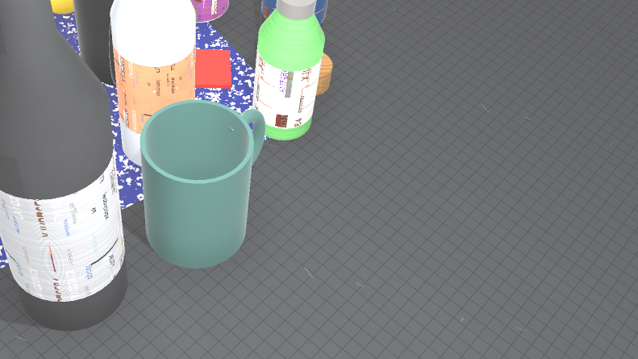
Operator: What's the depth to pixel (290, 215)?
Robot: ~25.9 inches.
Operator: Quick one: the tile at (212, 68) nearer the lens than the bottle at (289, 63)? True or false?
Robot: False.
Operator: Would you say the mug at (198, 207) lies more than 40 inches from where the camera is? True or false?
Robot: False.
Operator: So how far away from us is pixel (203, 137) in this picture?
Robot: ~24.1 inches.
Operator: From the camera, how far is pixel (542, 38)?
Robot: ~33.2 inches.
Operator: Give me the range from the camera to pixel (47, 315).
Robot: ~21.9 inches.
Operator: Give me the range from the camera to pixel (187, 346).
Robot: ~22.7 inches.
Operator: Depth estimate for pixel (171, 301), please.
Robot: ~23.5 inches.
